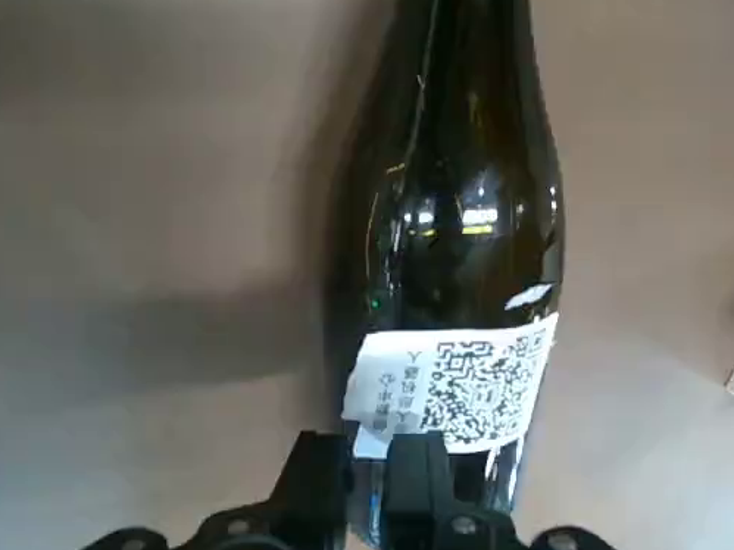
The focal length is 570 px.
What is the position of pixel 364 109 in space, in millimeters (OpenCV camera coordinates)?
(-1, -61, 211)

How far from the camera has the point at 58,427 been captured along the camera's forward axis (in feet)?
0.717

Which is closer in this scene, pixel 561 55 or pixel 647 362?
pixel 561 55

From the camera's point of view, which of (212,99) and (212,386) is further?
(212,386)

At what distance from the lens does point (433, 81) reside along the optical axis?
6.30 inches

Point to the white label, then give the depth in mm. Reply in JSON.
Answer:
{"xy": [452, 387], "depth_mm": 178}

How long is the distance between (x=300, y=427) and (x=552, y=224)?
0.159m

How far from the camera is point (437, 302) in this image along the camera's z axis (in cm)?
16.9

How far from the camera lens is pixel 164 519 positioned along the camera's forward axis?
0.262 metres

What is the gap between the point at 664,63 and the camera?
26.6 centimetres

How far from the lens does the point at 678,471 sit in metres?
0.507

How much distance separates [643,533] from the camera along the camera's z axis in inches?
21.25

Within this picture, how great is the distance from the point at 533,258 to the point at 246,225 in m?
0.105

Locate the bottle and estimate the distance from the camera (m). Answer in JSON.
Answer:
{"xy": [464, 224], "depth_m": 0.164}

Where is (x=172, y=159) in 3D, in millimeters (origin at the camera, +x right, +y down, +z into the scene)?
(-63, -38, 192)

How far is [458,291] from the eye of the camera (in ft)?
0.550

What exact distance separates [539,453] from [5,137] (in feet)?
1.137

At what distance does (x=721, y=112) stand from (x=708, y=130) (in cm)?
1.2

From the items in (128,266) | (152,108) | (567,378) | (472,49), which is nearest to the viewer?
(472,49)
